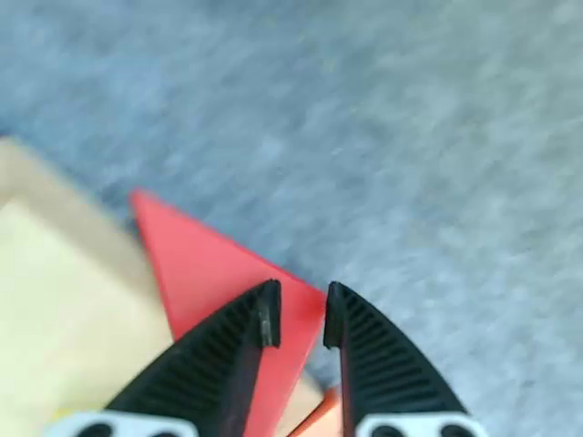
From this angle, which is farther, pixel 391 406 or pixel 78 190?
pixel 78 190

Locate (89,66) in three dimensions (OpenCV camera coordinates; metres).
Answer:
(-0.058, -0.042, 0.113)

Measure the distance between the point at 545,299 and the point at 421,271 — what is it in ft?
0.142

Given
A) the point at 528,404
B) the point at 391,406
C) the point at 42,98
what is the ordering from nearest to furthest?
the point at 391,406, the point at 42,98, the point at 528,404

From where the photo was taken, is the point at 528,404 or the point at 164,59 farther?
the point at 528,404

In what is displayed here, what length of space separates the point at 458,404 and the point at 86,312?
0.104m

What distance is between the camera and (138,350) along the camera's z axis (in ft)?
0.413

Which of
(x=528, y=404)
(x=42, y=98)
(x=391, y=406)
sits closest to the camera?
(x=391, y=406)

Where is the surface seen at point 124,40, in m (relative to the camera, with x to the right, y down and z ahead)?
(-0.049, -0.049, 0.113)

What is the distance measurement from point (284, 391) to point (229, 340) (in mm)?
35

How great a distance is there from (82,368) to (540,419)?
15.4 centimetres

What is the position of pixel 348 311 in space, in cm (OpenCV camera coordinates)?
(1.2, 2.4, 10.8)

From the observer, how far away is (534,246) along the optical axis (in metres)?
0.131

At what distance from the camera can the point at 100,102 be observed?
0.378ft

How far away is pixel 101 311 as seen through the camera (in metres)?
0.123

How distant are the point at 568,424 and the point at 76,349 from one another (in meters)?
0.168

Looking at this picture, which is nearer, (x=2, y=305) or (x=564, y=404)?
(x=2, y=305)

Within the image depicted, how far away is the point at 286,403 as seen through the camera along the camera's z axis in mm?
124

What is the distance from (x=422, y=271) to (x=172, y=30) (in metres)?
0.102

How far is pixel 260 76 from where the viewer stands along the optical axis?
0.116 meters

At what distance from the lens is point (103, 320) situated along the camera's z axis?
0.124 meters

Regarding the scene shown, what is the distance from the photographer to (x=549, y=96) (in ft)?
0.402

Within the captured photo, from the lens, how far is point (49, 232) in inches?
4.54
